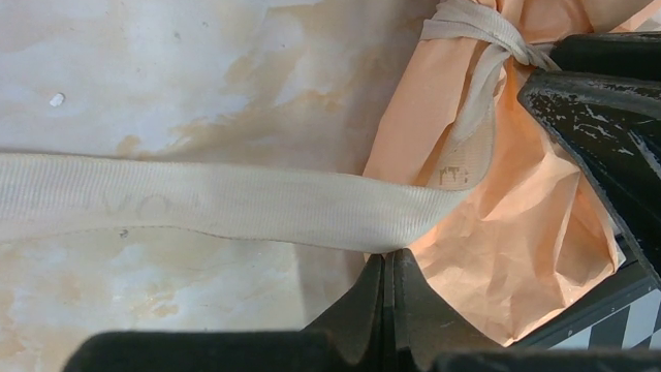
- L/R offset to the cream ribbon near (22, 196) from the tips, in centimeters? Count right as positive.
= -9.6
- Where along the depth axis is the cream ribbon near (22, 196), counting from the camera, in centimeters?
= 11.4
